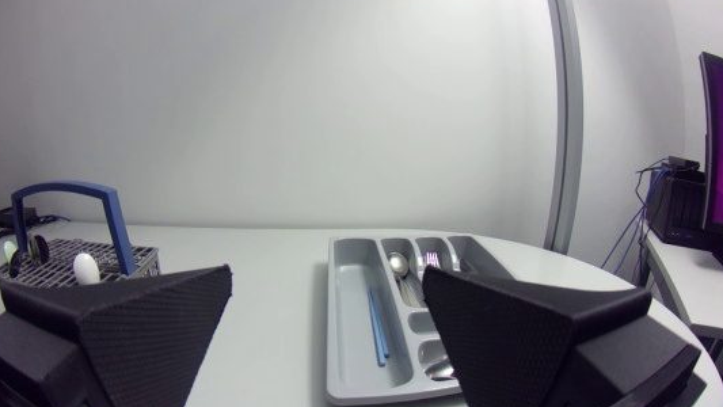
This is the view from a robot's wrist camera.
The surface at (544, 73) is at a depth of 78.7 centimeters.
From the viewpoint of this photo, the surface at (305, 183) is 78.8 centimeters away.
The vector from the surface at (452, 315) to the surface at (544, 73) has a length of 99.7 centimeters.
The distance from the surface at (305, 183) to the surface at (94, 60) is 81.0 centimeters.
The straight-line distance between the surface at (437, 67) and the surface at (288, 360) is 75.6 centimeters.
